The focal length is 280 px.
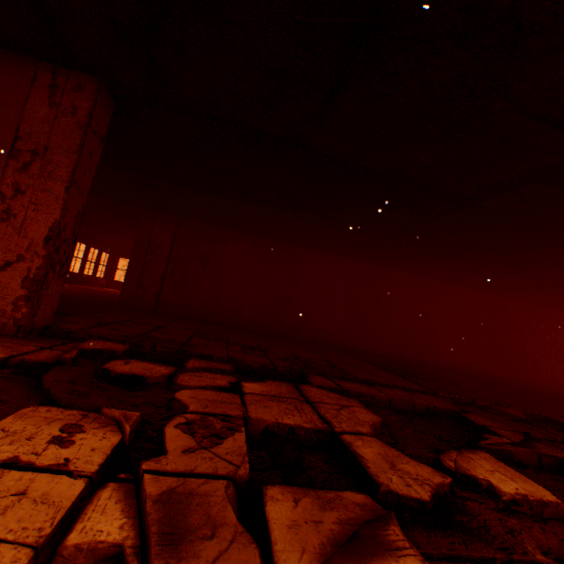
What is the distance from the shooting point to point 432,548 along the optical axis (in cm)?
103

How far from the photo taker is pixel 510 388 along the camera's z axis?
6.22 m

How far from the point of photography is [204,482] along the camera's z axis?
1.06 metres

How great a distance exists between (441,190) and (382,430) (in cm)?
324

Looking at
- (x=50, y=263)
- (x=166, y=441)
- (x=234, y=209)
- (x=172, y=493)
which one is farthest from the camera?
(x=234, y=209)

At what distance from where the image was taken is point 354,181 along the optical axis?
4016mm

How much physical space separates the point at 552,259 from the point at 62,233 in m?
7.86

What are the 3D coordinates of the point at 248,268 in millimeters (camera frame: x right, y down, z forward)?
(-957, -395, 8164)

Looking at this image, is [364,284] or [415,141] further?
[364,284]

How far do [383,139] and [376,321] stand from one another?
667 centimetres

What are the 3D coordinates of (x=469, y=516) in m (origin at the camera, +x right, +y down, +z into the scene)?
(0.85, 1.06, 1.28)

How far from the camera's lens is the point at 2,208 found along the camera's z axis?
273 centimetres

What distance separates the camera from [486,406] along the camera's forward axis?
3.85m

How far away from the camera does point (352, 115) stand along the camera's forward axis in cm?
280

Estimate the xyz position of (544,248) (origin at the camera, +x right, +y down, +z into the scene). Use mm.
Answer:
(4648, -586, 5000)

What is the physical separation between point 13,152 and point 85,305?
3.51 m

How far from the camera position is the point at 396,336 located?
893 cm

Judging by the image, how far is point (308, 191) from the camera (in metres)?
4.62

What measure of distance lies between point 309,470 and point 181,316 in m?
6.47

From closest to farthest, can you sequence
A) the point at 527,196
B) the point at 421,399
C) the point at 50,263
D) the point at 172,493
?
1. the point at 172,493
2. the point at 50,263
3. the point at 421,399
4. the point at 527,196

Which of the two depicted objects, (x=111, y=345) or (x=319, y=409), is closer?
(x=319, y=409)

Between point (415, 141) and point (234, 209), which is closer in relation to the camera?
point (415, 141)

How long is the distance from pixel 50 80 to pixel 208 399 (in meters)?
3.55
